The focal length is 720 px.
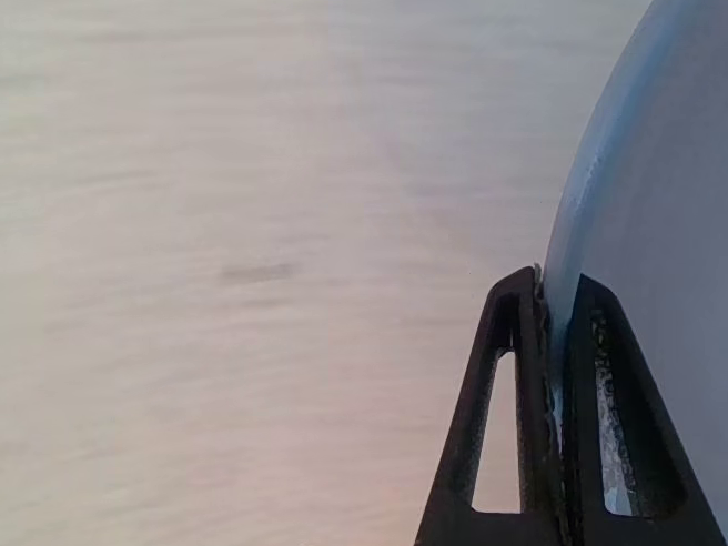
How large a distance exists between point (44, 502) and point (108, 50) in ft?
0.379

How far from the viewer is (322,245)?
0.667 ft

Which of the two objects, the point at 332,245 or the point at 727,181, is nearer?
the point at 727,181

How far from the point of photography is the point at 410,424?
222mm

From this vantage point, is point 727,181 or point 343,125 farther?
point 343,125

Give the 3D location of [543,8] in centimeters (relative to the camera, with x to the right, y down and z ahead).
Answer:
(5.1, -7.4, 20.2)

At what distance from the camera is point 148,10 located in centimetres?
18.1

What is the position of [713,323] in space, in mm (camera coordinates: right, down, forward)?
(79, 11, 155)

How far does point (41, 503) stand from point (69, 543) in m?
0.014

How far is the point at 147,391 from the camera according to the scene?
7.87 inches

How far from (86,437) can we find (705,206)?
0.536 ft

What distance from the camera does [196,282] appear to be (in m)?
0.197

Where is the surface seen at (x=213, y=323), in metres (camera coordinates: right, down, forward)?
(-0.039, 0.014, 0.200)

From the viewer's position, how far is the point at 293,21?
189mm

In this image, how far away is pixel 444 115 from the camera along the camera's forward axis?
0.203 meters

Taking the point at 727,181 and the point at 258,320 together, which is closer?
the point at 727,181

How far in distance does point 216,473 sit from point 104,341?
48mm

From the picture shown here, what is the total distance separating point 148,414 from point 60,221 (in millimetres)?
54

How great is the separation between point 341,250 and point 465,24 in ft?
0.230

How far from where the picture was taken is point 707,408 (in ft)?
0.526

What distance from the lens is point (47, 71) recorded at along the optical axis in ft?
0.586
